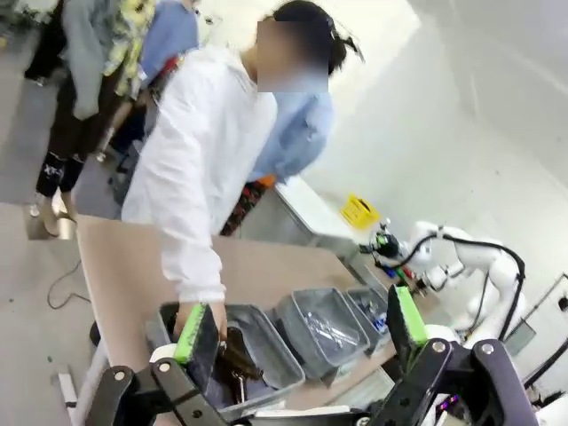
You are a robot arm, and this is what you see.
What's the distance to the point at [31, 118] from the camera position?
1929 millimeters

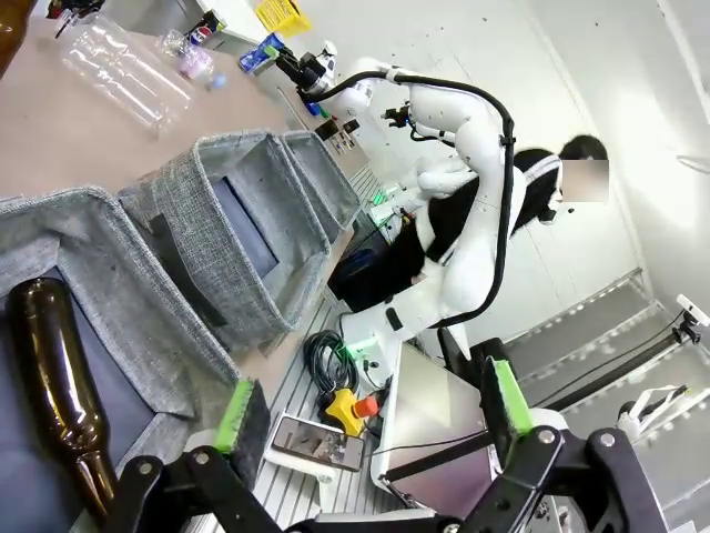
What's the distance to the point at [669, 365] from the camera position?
2418 millimeters

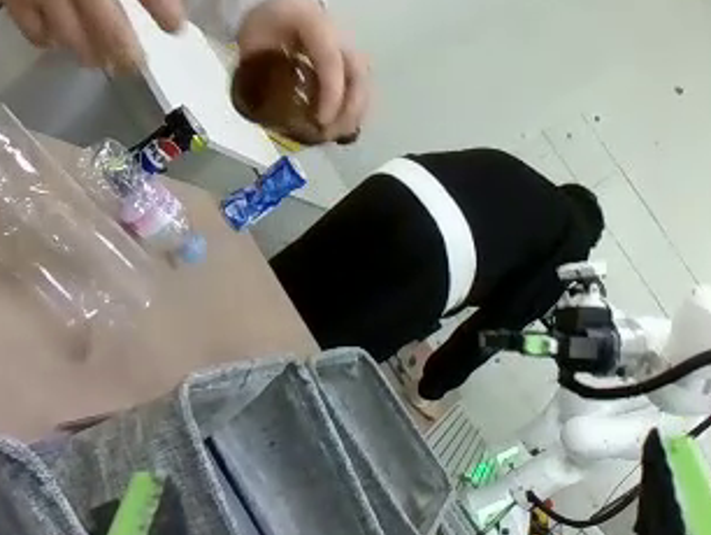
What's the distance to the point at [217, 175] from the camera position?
1668 millimeters

